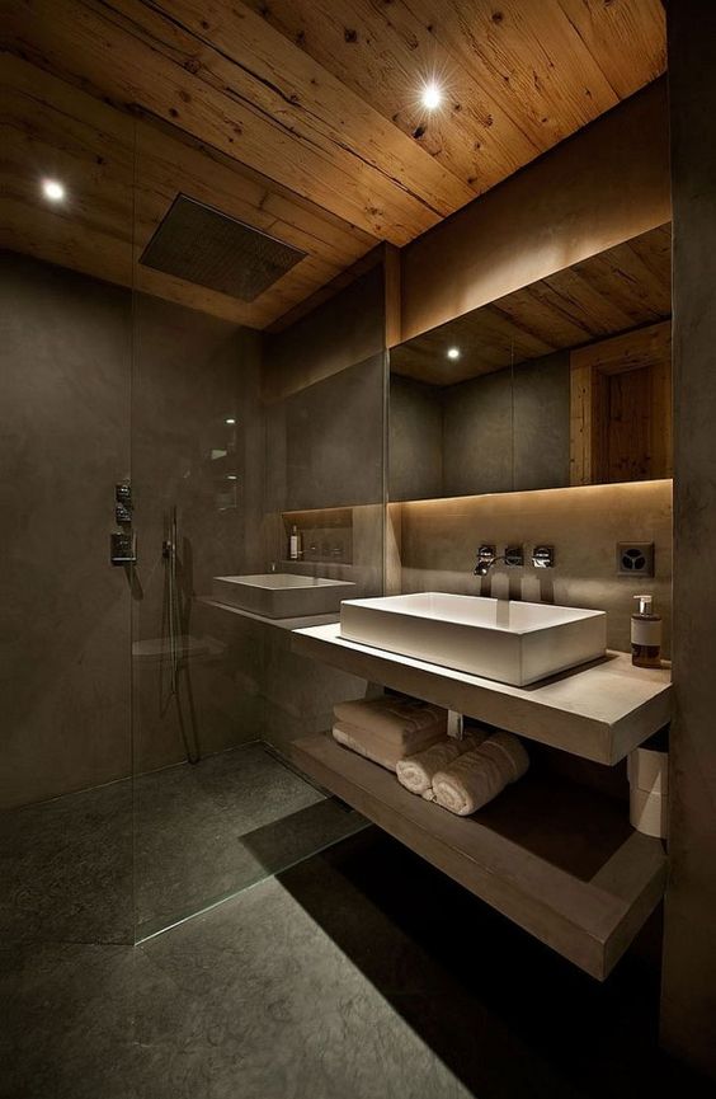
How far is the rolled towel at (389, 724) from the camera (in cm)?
170.3
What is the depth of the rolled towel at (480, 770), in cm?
145.6
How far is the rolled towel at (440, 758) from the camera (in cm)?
151.7
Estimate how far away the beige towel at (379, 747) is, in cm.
167.7
